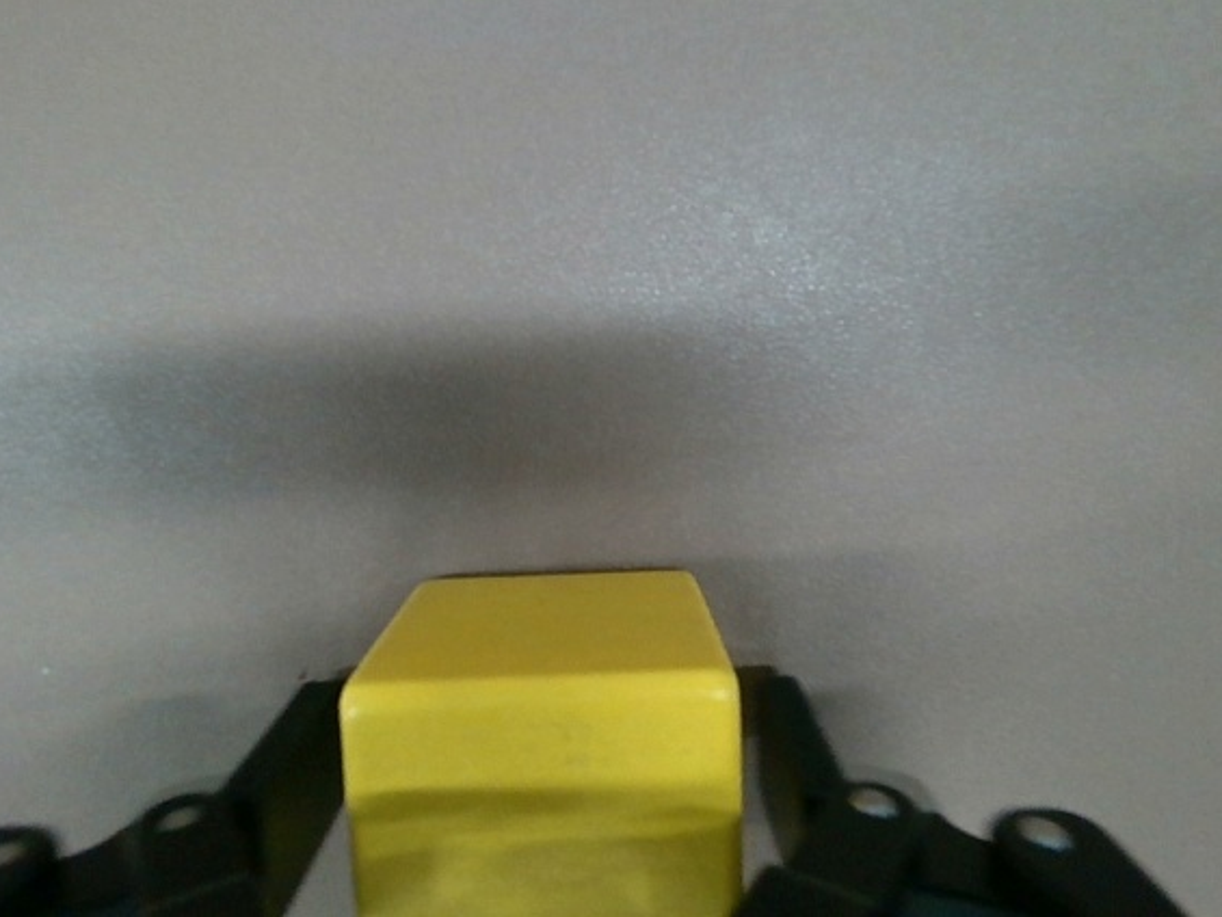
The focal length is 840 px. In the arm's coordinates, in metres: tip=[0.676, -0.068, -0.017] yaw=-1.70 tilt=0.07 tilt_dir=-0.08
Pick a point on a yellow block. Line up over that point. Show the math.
Yellow block: pixel (541, 714)
Where the gripper would land: (551, 706)
Gap right in the image: about 0.003 m
Gap up in the image: about 0.024 m
Image right, in the arm's axes = (cos(yaw), sin(yaw)) = (cos(-1.70), sin(-1.70)) = (-0.129, -0.992)
Image up, in the arm's axes = (-sin(yaw), cos(yaw)) = (0.992, -0.129)
Move = gap right * image right + gap up * image up = 0.003 * (-0.129, -0.992) + 0.024 * (0.992, -0.129) = (0.023, -0.006) m
New position = tip + move = (0.676, -0.068) + (0.023, -0.006) = (0.699, -0.074) m
Distance to move = sqrt(0.023^2 + (-0.006)^2) = 0.024 m
Lined up to begin with (within 0.02 m)? 0.024 >= 0.02, so no
